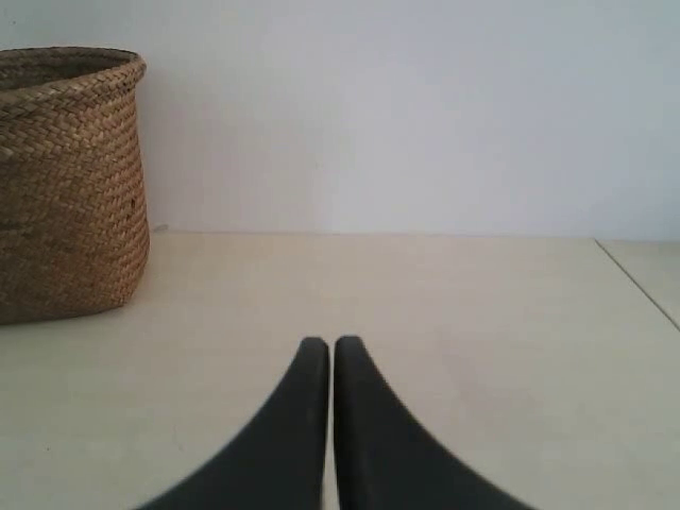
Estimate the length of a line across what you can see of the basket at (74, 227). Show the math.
Physical size ≈ 29.9 cm
Edges: (74, 48), (74, 316)
Size in the image = 316 - 48 = 268 px
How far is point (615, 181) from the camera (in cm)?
67.1
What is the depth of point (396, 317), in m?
0.547
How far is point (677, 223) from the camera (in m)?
0.699
